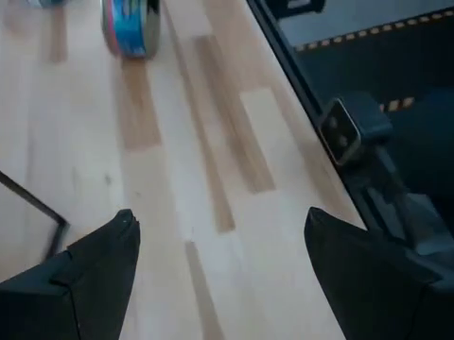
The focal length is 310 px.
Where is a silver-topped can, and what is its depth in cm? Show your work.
Location: (130, 15)
Edges: (102, 28), (159, 28)
Apparent size = 159 - 102 = 57 px
Physical size ≈ 6.2 cm
Depth = focal length · physical size / apparent size = 310 · 6.2 / 57 = 33.7 cm
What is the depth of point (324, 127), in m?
0.259
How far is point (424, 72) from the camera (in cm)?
133.8
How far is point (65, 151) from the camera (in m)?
0.300
